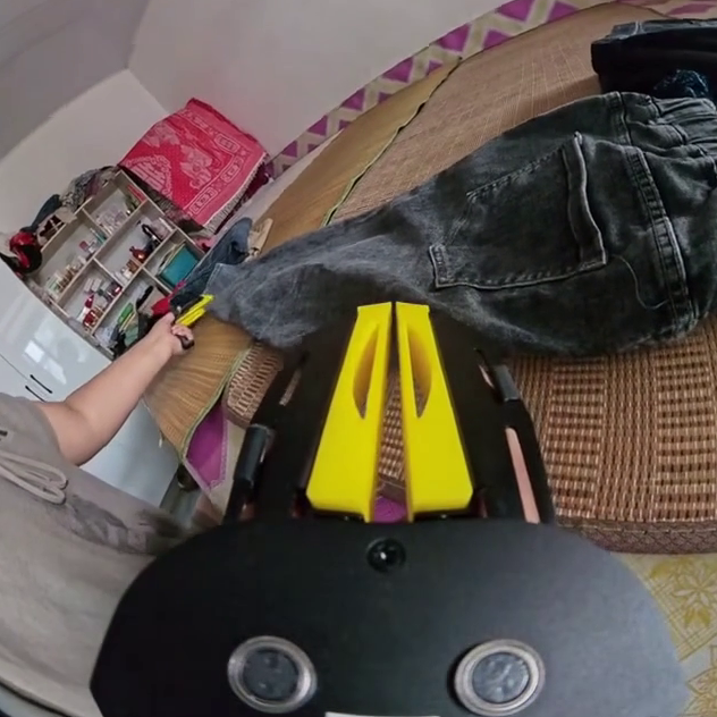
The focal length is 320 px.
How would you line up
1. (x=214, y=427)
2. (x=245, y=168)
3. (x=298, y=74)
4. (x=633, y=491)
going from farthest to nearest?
(x=245, y=168) > (x=298, y=74) > (x=214, y=427) > (x=633, y=491)

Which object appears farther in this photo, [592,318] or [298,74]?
[298,74]

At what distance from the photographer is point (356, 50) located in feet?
6.132

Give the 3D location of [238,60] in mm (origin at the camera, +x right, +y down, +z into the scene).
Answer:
(-1333, -2920, 2213)

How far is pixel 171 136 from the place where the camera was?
2.659 m

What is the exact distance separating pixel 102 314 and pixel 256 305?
327.5 cm

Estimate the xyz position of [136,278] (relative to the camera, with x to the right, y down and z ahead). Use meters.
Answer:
(-2.532, -0.795, 3.084)

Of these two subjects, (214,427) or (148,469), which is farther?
(148,469)

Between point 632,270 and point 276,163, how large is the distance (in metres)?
4.040

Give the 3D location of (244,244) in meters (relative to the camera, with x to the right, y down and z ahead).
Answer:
(-0.493, -0.465, 1.258)

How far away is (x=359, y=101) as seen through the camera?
90.51 inches

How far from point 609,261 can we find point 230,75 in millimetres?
3932

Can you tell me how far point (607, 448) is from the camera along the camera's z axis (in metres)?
0.220

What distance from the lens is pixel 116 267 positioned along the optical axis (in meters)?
2.941

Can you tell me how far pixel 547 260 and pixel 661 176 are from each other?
0.166 m

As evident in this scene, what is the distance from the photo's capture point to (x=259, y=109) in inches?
107.17

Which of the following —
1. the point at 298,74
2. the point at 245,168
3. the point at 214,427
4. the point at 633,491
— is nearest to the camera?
the point at 633,491

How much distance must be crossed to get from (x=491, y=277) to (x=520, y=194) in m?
0.152

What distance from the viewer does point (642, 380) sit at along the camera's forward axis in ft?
0.722

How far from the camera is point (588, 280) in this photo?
25.0 centimetres

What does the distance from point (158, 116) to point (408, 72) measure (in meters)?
3.355

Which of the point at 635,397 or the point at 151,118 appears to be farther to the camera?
the point at 151,118

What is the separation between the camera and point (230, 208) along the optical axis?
315.0 centimetres
